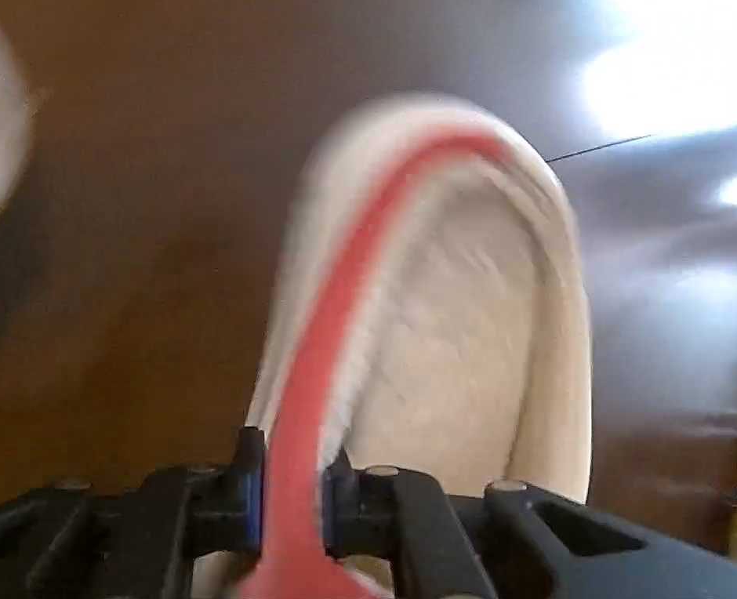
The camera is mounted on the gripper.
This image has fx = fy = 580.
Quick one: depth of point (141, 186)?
165mm
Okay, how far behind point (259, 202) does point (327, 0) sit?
36mm
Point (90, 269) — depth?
151mm
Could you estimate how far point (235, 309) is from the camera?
179mm
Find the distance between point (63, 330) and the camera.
144mm
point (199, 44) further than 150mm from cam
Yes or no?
yes
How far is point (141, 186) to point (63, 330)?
50mm
